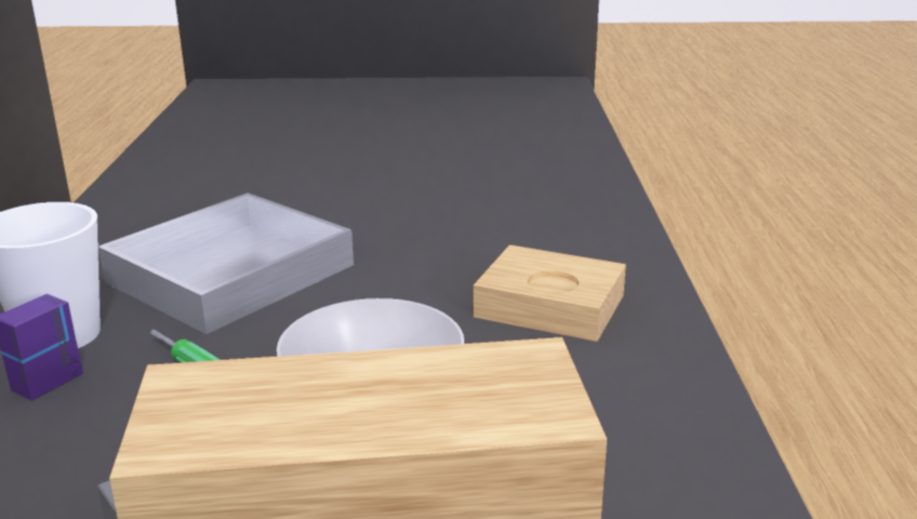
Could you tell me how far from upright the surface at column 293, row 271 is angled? 0 degrees.
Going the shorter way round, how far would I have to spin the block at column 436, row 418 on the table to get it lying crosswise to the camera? 7 degrees.
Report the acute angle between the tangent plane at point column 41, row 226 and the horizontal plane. 82 degrees.
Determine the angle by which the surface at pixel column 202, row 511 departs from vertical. 0 degrees.
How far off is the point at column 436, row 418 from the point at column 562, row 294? 10.9 in.
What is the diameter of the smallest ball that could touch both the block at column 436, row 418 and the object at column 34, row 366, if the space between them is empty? 6.9 in.
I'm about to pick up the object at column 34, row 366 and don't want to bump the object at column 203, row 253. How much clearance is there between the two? 3.2 in.
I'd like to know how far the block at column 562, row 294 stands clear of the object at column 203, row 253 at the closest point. 4.7 in.
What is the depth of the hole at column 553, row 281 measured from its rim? 0.2 in.
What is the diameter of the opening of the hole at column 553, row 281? 1.4 in.
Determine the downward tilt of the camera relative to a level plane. 25 degrees.
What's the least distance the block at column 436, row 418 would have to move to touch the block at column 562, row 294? 6.9 in.
